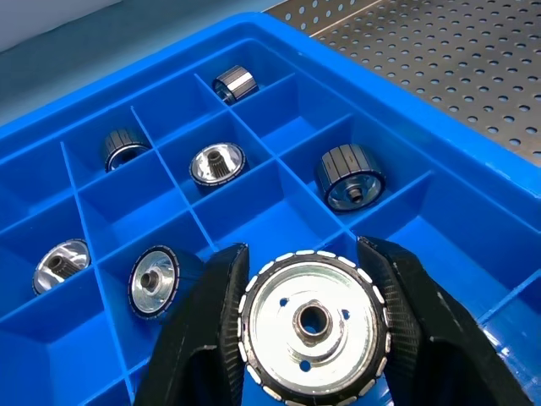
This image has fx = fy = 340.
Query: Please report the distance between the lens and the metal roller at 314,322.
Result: 84 millimeters.
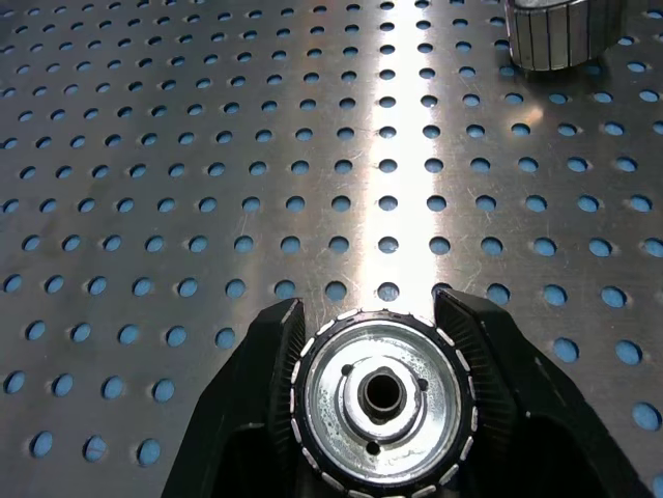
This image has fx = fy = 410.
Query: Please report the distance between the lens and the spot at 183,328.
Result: 122 millimeters.
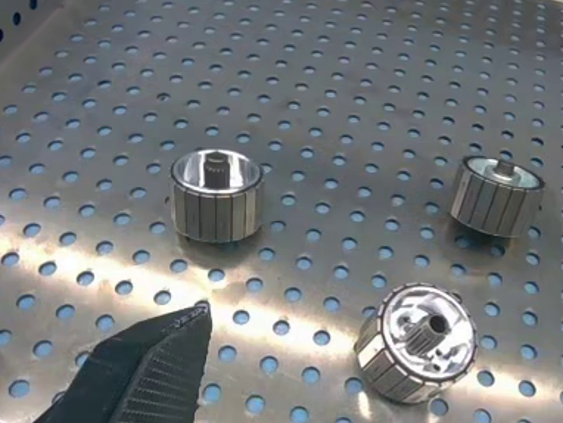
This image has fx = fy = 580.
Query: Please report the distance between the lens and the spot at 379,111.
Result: 311 millimeters.
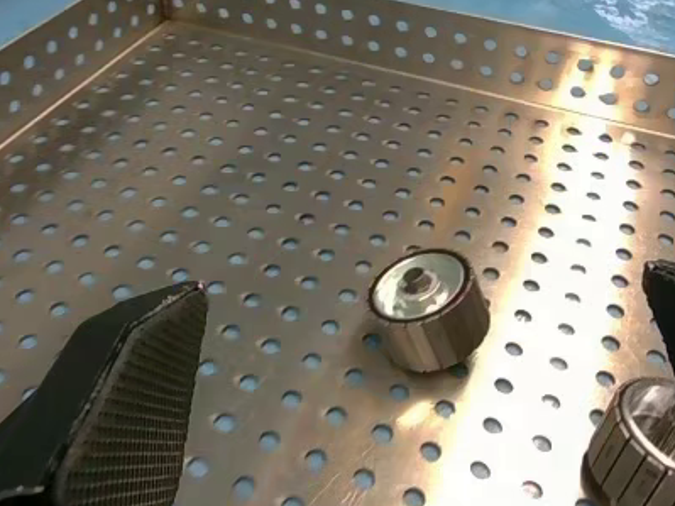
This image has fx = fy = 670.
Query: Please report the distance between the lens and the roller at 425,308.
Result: 203 millimeters.
